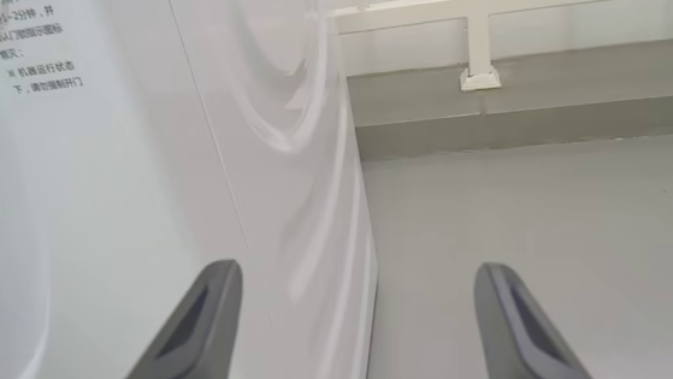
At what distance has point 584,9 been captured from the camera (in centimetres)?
120.1

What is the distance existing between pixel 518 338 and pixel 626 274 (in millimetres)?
742

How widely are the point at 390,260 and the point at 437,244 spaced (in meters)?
0.076

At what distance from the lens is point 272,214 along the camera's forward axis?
0.373 m

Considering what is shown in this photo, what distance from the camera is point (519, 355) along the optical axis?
0.272 feet

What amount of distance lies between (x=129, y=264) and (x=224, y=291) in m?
0.191

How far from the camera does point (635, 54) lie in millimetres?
1164

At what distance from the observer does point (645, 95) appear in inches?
39.43

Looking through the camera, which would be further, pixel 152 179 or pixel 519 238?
pixel 519 238

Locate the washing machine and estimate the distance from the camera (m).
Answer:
(114, 111), 0.233 m

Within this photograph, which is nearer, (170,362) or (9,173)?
(170,362)

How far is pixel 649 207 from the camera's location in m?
0.849

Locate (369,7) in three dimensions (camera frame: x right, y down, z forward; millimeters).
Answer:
(59, -346, 1154)

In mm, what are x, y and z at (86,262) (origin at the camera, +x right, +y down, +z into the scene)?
(-118, 35, 276)

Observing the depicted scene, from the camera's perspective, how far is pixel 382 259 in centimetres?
86.2

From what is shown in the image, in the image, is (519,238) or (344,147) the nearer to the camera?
(344,147)

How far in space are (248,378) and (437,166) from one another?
31.62 inches

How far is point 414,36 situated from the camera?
1212mm
